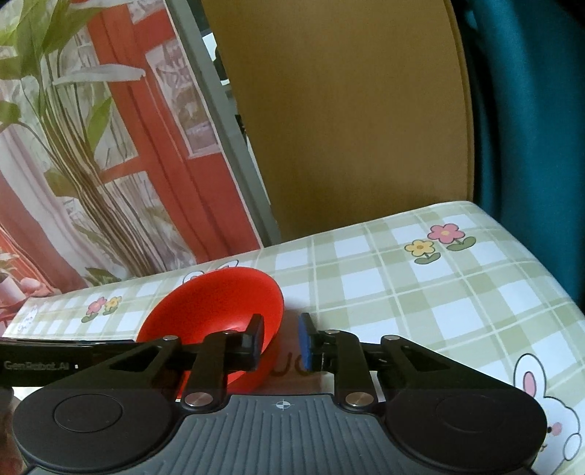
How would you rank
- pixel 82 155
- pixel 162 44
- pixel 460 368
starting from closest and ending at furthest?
pixel 460 368
pixel 162 44
pixel 82 155

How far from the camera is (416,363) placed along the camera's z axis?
7.3 centimetres

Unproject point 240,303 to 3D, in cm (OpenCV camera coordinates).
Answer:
(-3.0, 3.7, 21.6)

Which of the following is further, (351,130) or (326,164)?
(326,164)

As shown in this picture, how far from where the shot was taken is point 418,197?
0.313m

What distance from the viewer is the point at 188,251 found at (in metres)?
0.382

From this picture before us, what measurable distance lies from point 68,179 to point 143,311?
0.768ft

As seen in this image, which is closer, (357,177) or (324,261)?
(324,261)

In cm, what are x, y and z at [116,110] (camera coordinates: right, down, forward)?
(-19.6, -17.8, 25.4)

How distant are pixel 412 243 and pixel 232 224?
21.7cm

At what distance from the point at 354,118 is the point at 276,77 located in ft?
0.319

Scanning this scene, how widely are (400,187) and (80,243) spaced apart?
0.503m

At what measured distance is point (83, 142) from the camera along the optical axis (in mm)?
273

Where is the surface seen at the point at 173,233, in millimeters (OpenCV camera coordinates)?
(-146, -34, 362)

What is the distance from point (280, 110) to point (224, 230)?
0.166m

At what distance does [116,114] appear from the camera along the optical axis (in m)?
0.258

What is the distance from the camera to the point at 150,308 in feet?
0.974

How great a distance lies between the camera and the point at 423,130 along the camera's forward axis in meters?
0.259

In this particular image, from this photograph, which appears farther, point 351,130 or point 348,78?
point 351,130

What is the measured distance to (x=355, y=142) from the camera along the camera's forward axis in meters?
0.289

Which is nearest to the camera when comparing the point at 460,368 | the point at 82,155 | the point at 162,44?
the point at 460,368

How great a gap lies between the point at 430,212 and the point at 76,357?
0.376 metres

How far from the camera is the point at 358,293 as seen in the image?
0.737 ft
